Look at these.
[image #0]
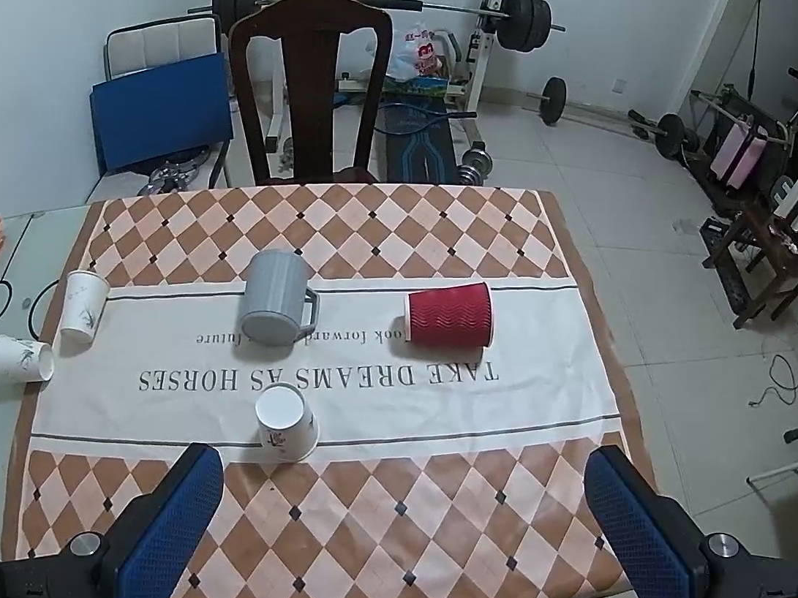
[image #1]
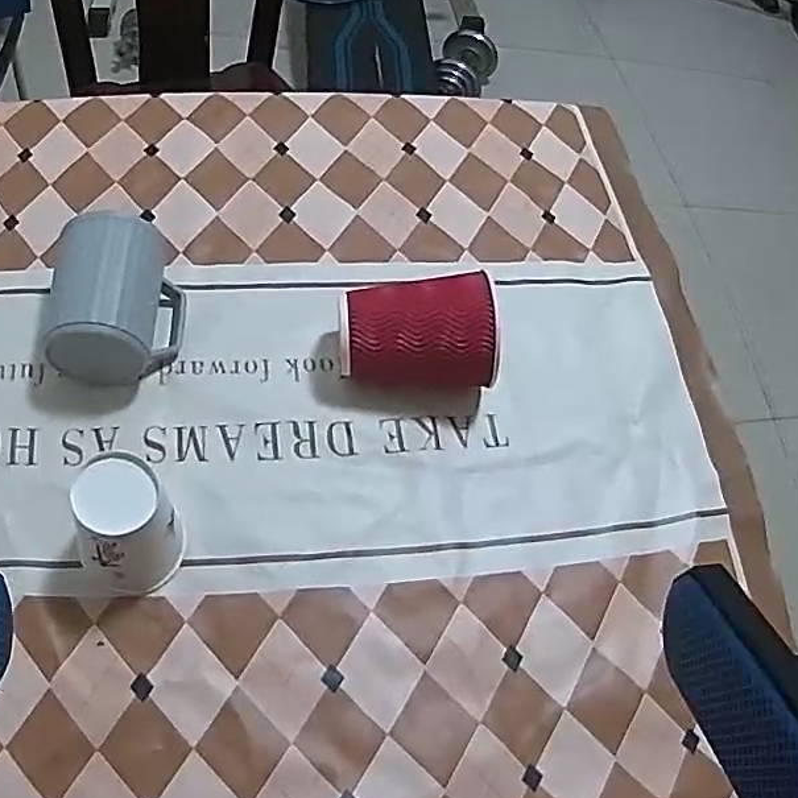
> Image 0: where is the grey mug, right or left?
left
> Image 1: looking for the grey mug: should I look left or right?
left
